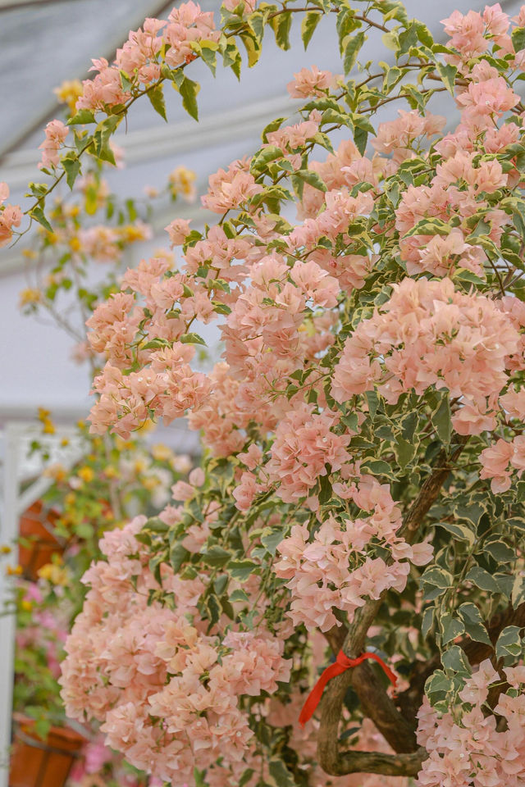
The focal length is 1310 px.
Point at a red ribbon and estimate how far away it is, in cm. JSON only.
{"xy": [332, 673], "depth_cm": 149.3}
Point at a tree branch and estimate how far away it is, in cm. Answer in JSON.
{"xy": [367, 677], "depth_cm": 158.7}
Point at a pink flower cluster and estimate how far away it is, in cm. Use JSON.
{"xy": [346, 557], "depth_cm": 130.0}
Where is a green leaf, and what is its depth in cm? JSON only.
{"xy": [443, 420], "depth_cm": 125.5}
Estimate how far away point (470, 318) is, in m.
1.189
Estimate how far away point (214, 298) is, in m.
1.447
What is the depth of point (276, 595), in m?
1.551
